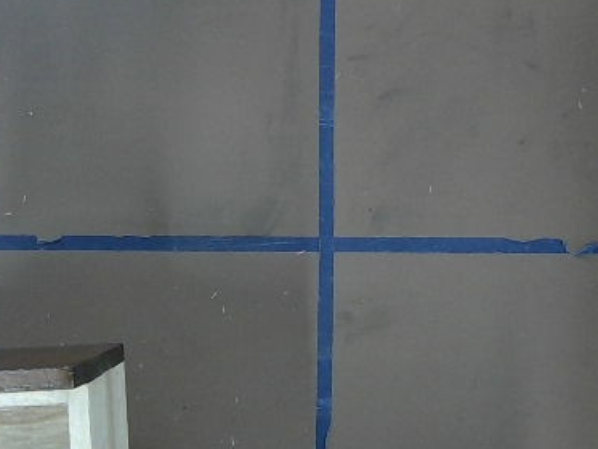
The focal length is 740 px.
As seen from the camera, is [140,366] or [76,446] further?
[140,366]

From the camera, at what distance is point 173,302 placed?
0.484m

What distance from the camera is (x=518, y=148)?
47.8cm

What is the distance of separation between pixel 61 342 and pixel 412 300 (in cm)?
23.1

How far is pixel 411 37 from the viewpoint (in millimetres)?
478

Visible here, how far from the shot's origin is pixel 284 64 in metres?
0.480

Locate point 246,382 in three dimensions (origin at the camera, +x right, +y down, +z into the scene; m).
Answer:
(-0.035, 0.103, 0.484)

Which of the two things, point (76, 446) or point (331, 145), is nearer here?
point (76, 446)

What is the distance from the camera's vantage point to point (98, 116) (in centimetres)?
48.3

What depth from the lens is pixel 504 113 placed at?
1.568 feet

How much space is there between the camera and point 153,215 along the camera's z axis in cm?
48.3

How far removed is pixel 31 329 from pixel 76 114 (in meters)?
0.144

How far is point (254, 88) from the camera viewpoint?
481 mm

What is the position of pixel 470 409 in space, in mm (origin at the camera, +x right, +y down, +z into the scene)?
(111, 120, 481)

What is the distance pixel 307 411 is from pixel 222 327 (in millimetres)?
78

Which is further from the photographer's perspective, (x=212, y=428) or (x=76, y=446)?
(x=212, y=428)

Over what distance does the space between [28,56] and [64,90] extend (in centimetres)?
3.2

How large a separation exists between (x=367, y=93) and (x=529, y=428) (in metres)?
0.240

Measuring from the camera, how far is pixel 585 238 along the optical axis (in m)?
0.478

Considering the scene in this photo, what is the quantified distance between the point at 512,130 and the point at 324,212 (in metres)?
0.130

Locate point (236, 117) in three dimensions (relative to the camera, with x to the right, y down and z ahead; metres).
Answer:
(-0.040, -0.069, 0.481)
